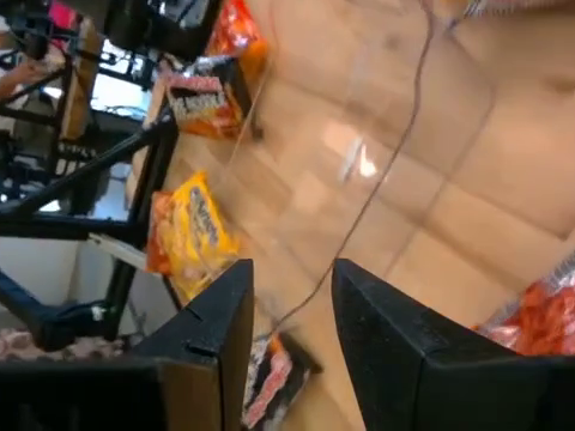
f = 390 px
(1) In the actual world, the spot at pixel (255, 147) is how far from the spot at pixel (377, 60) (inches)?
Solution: approximately 7.6 in
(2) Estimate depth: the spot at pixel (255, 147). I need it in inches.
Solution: approximately 19.5 in
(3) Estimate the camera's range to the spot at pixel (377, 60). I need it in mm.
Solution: approximately 359 mm
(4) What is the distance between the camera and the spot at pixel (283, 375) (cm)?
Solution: approximately 38.2 cm
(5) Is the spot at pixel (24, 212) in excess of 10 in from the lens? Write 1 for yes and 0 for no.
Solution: 1
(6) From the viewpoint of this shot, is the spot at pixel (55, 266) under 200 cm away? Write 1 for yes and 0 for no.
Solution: 0
